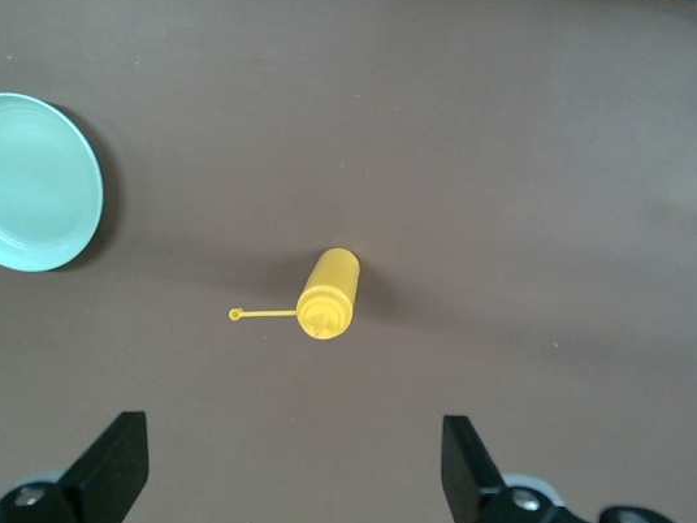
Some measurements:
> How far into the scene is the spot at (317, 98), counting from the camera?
~51.6cm
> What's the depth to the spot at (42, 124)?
~53.7cm
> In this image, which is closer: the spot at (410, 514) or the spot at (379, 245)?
The spot at (379, 245)
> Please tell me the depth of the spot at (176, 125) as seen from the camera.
~53.6cm
